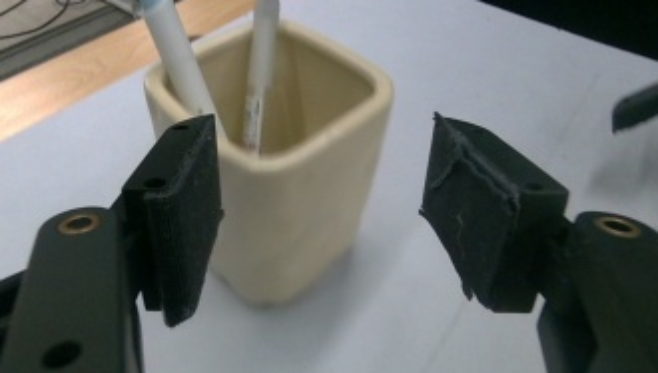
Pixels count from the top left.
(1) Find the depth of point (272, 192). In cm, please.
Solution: ~15 cm
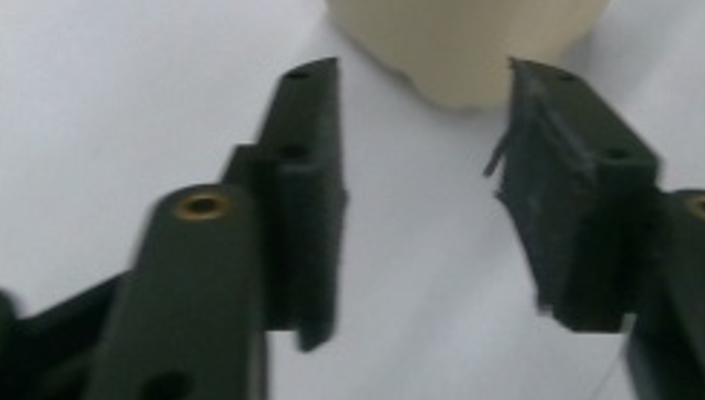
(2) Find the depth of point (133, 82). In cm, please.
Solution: ~22 cm
